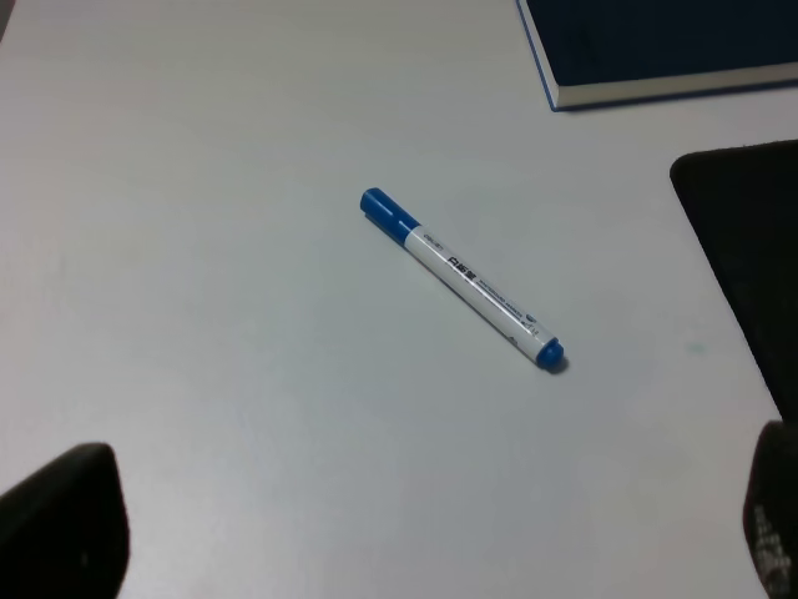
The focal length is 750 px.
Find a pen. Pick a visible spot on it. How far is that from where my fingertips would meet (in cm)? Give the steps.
Where the fingertips would meet: pixel (426, 488), depth ~ 12.4 cm
Pen: pixel (461, 278), depth ~ 38.4 cm
Forward = object depth - fingertip depth = 38.4 - 12.4 = 26.0 cm
Right of the fingertips ~ 2.5 cm
Down from the fingertips ~ -4.3 cm
Total distance = sqrt(forward**2 + right**2 + down**2) = sqrt(26.0**2 + 2.5**2 + (-4.3)**2) = 26.5 cm
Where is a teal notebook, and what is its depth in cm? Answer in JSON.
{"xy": [661, 43], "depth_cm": 48.2}
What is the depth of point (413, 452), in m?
0.349
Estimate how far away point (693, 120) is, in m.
0.466
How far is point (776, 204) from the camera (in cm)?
42.9
